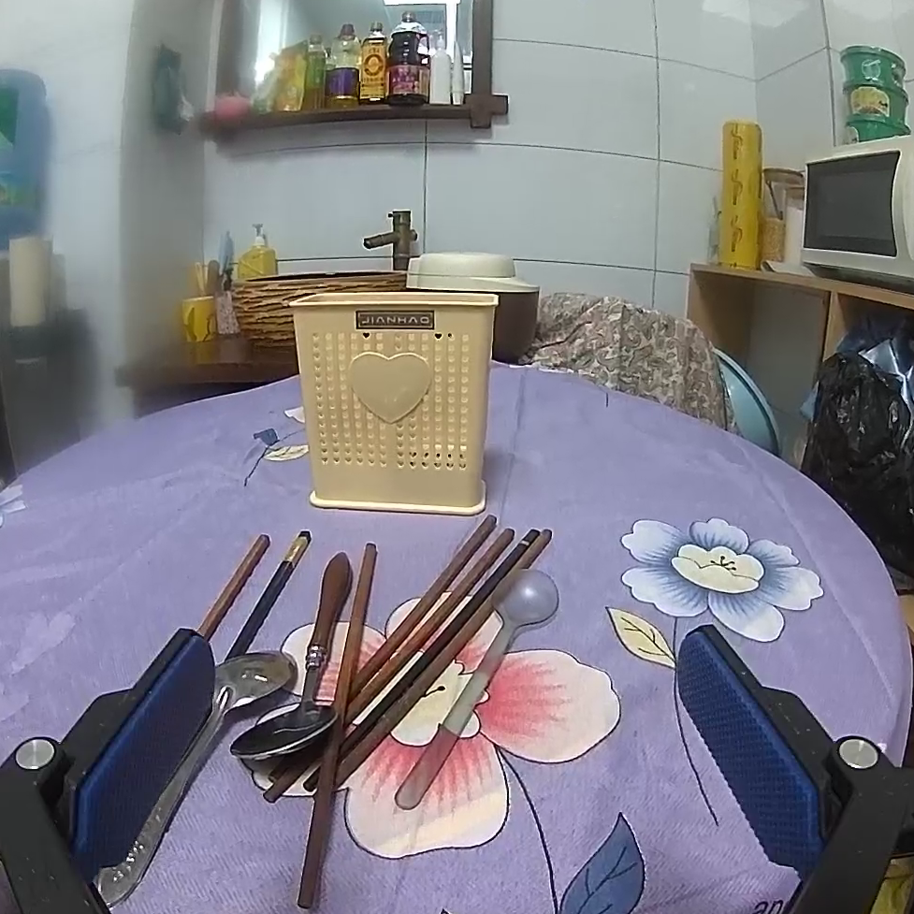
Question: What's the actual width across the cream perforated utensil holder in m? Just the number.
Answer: 0.130

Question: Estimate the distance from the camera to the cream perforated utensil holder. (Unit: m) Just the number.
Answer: 0.384

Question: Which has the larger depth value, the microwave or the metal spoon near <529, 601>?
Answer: microwave

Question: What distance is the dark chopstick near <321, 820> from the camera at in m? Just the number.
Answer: 0.180

